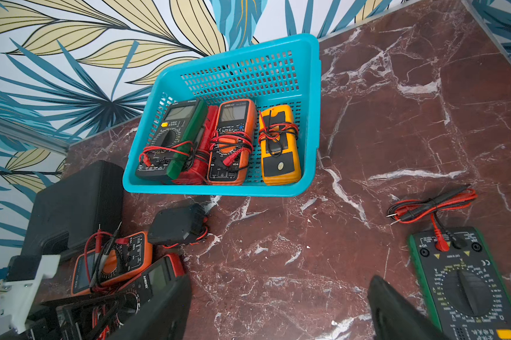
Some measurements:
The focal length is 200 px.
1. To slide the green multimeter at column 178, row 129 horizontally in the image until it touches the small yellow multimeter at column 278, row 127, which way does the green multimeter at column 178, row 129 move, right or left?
right
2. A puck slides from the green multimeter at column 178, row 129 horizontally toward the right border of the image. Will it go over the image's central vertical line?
yes
